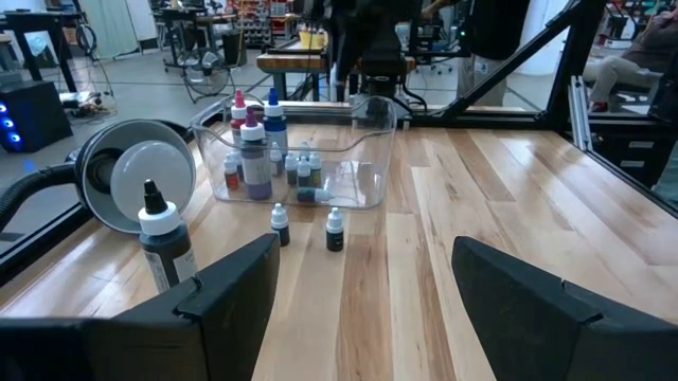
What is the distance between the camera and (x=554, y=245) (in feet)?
1.234

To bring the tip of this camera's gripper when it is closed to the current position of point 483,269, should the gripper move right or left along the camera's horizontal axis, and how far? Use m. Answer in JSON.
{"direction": "right", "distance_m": 0.026}

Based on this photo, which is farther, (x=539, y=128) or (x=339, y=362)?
(x=539, y=128)

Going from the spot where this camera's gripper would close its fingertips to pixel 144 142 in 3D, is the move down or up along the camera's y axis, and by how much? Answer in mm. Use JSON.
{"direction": "up", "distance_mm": 75}

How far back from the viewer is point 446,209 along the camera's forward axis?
44.3 centimetres

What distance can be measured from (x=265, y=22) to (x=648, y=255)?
495.0cm

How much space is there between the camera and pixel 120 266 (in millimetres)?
346

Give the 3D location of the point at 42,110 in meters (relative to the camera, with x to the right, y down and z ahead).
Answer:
(-2.858, -0.790, 3.242)

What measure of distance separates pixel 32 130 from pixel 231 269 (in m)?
4.243

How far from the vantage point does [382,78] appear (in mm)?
691

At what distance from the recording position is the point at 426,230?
400mm

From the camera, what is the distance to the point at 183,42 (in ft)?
14.873

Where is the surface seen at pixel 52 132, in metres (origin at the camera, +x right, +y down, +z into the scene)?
(-2.858, -0.597, 3.349)

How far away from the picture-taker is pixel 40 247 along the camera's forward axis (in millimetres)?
362

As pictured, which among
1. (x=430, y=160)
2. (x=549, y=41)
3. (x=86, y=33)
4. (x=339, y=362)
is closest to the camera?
(x=339, y=362)

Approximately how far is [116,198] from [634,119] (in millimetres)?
913

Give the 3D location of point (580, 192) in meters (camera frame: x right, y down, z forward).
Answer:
(0.337, -0.002, 0.481)

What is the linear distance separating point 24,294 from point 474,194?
20.11 inches

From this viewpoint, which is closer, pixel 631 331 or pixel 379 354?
pixel 631 331

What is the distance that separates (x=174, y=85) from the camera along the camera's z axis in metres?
4.669

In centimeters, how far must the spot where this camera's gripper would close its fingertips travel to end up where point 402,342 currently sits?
18.9

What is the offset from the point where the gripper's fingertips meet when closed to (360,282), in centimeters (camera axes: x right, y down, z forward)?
(0.8, 6.5, 21.6)

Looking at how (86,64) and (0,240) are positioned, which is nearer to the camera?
(0,240)

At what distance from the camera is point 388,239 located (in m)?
0.385

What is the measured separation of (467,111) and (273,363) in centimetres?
65.8

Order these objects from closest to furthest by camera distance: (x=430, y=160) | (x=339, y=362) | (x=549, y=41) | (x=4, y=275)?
(x=339, y=362) < (x=4, y=275) < (x=430, y=160) < (x=549, y=41)

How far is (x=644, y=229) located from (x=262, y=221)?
457mm
